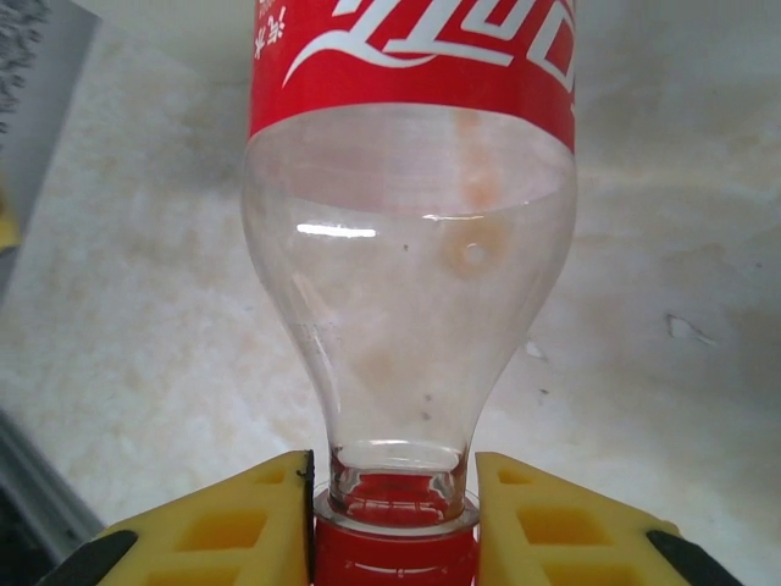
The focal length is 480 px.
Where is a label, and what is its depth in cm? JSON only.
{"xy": [494, 55], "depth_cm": 6.5}
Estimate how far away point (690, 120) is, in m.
0.17
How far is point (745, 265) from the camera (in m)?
0.16
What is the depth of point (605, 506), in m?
0.07
